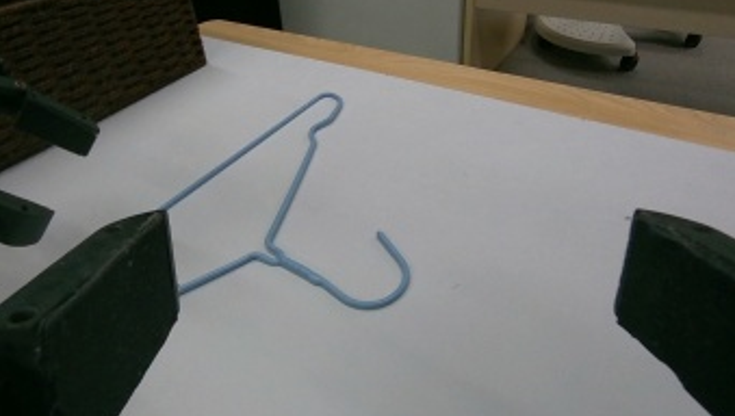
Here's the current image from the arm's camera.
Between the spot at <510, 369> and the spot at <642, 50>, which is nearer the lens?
spot at <510, 369>
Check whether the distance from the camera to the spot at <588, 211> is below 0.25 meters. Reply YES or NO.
NO
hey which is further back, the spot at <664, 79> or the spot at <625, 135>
spot at <664, 79>
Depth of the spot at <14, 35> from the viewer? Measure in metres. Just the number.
0.39
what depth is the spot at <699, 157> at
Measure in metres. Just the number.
0.36
